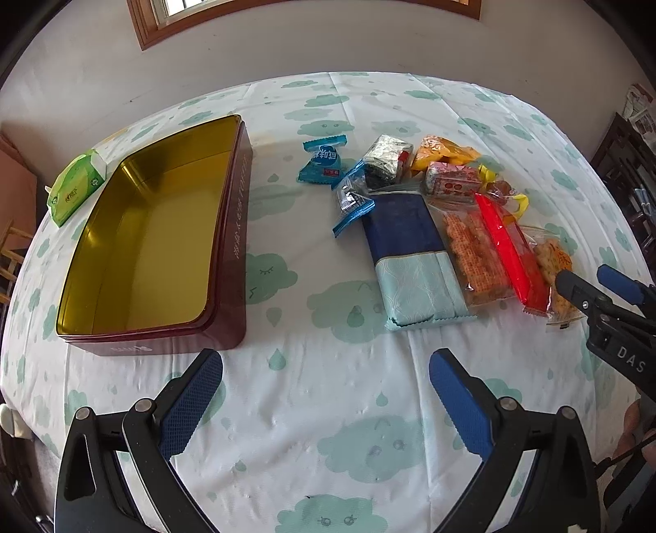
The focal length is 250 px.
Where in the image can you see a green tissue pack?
(76, 186)

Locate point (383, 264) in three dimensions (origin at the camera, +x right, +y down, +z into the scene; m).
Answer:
(0.037, -0.010, 0.163)

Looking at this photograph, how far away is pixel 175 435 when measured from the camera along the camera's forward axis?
0.202ft

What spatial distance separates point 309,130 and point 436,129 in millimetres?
169

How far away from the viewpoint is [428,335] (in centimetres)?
15.4

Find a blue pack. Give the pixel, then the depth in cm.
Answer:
(410, 253), 16.5 cm

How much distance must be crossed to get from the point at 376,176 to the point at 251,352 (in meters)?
0.170

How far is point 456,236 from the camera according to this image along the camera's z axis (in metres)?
0.169

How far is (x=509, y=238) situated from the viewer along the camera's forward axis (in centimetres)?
15.1

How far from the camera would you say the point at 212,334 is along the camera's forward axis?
12.7cm

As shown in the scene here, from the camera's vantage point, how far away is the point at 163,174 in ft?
0.830

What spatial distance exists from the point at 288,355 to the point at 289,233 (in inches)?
3.75

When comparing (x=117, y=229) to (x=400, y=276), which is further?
(x=117, y=229)

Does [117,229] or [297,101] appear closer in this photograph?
[117,229]

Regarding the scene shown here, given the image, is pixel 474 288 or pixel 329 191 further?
pixel 329 191

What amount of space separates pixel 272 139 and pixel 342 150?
0.092m

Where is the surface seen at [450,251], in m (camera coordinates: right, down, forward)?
(0.092, -0.020, 0.171)

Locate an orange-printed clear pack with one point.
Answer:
(472, 253)

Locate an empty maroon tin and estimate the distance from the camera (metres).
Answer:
(229, 253), 0.152 metres

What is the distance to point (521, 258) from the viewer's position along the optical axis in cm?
14.4

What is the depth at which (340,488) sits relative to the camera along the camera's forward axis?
0.112 metres
